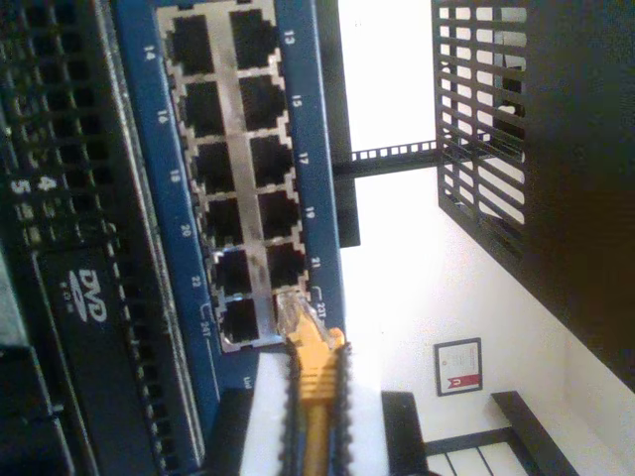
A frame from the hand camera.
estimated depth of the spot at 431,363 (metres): 2.18
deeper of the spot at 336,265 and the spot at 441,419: spot at 441,419
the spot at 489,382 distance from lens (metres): 2.25
